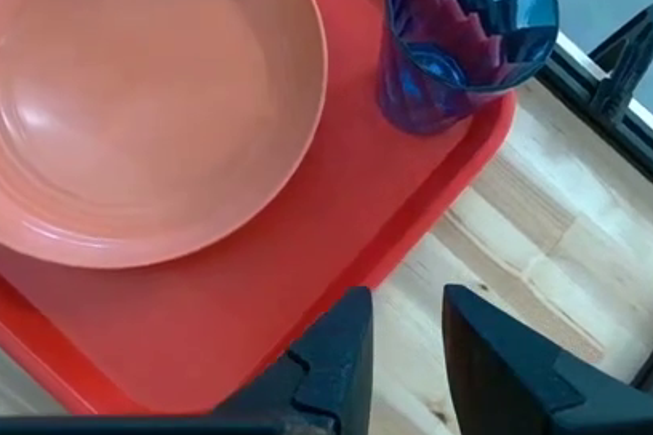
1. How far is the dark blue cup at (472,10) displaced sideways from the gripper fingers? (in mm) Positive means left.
-52
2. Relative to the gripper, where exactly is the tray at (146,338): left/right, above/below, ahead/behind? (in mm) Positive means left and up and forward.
[146, -128, 179]
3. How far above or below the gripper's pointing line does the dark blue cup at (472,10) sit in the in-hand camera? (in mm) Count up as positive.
63
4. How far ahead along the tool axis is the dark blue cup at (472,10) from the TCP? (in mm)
228
